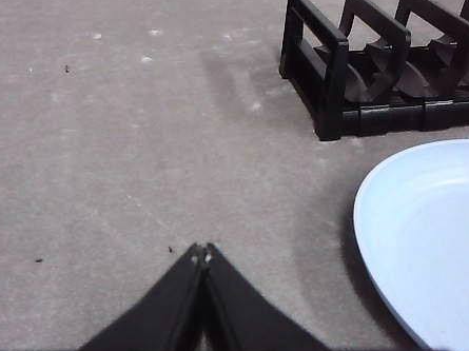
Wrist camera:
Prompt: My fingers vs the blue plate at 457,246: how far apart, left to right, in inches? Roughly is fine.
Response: Something like 6 inches right.

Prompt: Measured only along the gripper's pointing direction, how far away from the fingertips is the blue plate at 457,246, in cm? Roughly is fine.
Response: 12 centimeters in the pointing direction.

